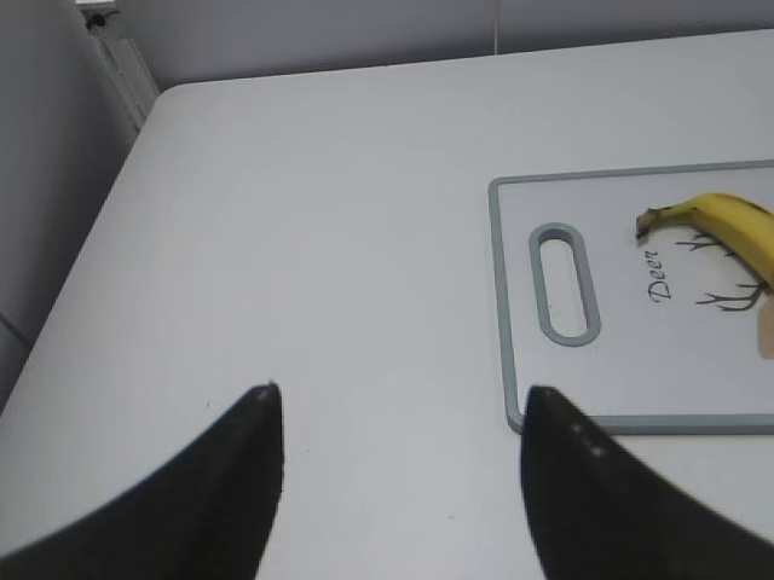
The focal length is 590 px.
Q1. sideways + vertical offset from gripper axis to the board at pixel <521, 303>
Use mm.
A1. right by 91 / down by 98

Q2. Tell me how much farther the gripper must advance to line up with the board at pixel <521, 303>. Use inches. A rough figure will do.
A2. 11

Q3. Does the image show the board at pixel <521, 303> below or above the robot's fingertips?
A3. above

